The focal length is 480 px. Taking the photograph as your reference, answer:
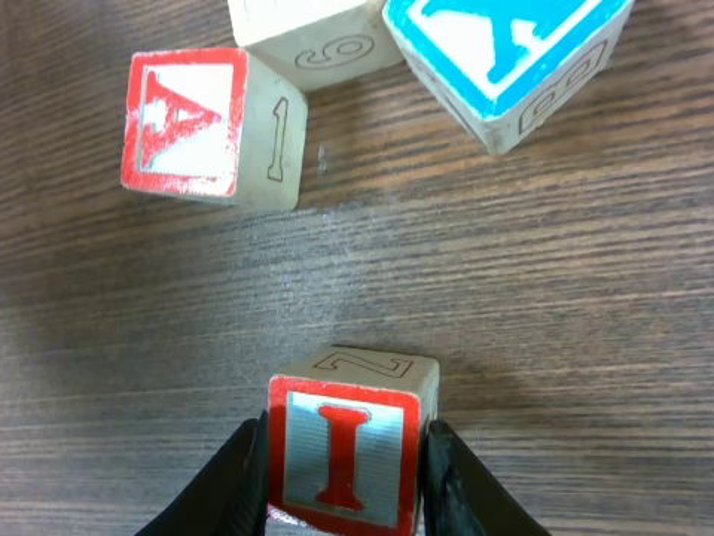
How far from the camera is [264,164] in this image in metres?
0.10

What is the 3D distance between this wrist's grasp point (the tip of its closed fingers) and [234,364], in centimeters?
4.9

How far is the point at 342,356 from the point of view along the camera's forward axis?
0.11 m

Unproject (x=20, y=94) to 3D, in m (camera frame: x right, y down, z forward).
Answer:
(-0.110, -0.056, 0.153)

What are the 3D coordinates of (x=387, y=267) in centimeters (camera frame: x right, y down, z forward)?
(0.7, 0.0, 11.7)

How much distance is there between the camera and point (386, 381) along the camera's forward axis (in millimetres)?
92

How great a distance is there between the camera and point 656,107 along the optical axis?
98mm

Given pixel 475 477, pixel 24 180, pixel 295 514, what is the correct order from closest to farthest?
pixel 475 477 → pixel 295 514 → pixel 24 180

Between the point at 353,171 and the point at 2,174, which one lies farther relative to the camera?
the point at 2,174

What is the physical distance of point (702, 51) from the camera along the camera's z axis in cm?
9.5

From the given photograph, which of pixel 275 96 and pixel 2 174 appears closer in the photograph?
pixel 275 96

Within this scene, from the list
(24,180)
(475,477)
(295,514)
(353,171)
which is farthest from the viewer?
(24,180)

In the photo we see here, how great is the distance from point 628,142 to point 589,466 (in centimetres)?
6.9

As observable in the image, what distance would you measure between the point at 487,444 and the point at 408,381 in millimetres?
33

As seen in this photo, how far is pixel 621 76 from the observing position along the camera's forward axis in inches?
3.94

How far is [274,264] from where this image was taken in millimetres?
126

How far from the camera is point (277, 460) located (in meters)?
0.09

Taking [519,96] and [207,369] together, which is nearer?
[519,96]

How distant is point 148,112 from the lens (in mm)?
102

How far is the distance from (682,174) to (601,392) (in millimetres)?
47

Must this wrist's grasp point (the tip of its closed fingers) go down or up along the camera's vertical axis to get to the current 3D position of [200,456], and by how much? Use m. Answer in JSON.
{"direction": "down", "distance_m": 0.019}

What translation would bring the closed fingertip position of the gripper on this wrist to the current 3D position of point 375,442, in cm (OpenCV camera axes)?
(0.5, -0.3, -0.8)

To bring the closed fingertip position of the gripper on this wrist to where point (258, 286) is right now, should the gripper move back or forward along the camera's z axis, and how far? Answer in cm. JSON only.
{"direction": "forward", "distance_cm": 3.3}

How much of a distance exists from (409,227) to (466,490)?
0.06 m

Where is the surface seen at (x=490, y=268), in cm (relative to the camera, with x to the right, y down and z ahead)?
(3.0, 0.0, 10.9)

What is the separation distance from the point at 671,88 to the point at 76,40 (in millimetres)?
161
